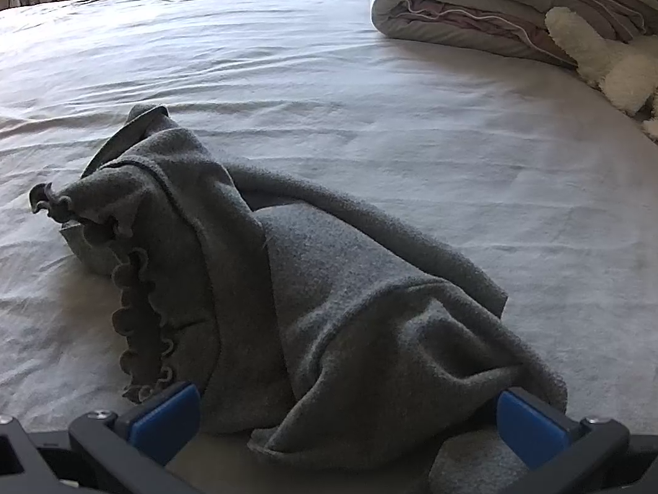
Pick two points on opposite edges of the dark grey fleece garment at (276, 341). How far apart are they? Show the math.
Physical span ≈ 13.5 cm
Edge pixels: (233, 431), (346, 196)
Span in the image = √((346 - 233)² + (431 - 196)²) = 261 px
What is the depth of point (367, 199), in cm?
35.4
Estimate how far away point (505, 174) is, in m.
0.40
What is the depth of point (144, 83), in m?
0.53
